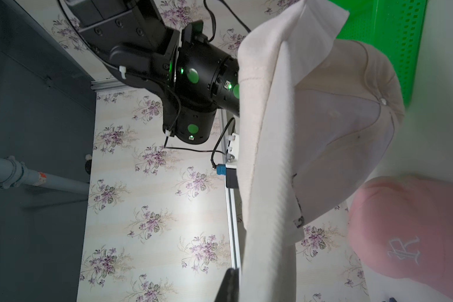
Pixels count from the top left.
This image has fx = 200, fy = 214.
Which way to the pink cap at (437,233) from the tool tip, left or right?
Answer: Pretty sure it's right.
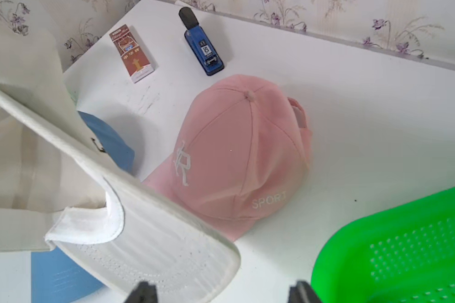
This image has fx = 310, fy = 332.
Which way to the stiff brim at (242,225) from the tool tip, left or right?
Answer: Pretty sure it's right.
